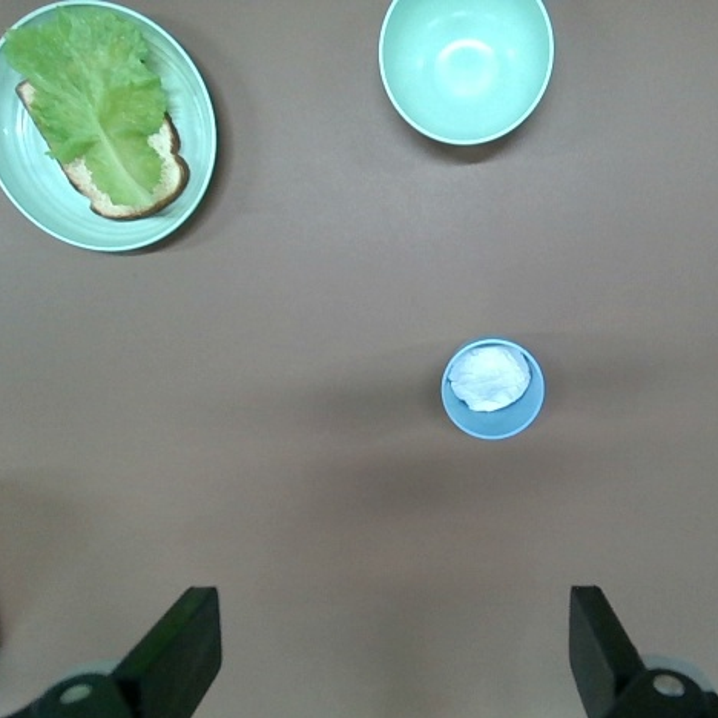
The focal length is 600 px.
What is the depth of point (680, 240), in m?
0.53
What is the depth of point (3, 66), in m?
0.49
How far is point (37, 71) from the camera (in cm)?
48.1
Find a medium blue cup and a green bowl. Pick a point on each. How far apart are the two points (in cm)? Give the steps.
Medium blue cup: pixel (485, 425), depth ≈ 54.7 cm
Green bowl: pixel (465, 65), depth ≈ 49.9 cm
Gap in the image plane ≈ 30.9 cm
Depth gap = 54.7 - 49.9 = 4.8 cm
Straight-line distance = √(gap in the image plane² + depth gap²) = √(30.9² + 4.8²) = 31.3 cm
